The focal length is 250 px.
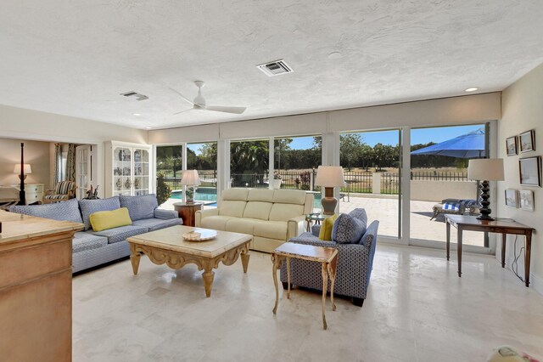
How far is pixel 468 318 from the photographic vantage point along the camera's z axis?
2205 millimetres

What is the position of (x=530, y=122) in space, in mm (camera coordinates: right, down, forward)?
(3025, -678, 2904)

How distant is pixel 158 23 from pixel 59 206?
2980 millimetres

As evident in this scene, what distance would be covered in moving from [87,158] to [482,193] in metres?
7.77

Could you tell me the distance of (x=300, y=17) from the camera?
189 centimetres

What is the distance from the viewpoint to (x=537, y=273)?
2748mm

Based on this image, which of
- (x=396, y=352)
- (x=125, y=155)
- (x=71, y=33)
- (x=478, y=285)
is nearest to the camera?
(x=396, y=352)

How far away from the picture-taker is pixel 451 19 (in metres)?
1.91

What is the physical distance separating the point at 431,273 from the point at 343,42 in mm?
2948

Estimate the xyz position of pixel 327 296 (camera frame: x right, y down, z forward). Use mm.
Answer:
(587, 1204, 2588)

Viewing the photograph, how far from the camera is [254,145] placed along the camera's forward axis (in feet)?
18.7

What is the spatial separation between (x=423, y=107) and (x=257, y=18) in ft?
11.1

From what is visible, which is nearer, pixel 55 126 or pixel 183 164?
pixel 55 126

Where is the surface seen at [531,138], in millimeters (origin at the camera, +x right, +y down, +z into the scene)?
(2959, -478, 2832)

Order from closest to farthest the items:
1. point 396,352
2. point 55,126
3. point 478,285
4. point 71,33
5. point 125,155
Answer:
point 396,352 < point 71,33 < point 478,285 < point 55,126 < point 125,155

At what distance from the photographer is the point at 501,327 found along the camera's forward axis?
2.07 m

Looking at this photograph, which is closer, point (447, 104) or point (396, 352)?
point (396, 352)

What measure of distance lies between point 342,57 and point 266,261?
110 inches

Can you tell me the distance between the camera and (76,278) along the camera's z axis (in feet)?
9.82

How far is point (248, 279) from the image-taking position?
2973 millimetres

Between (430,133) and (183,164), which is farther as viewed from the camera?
(183,164)

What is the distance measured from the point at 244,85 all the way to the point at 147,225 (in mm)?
2666

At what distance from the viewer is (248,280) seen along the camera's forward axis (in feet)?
9.68
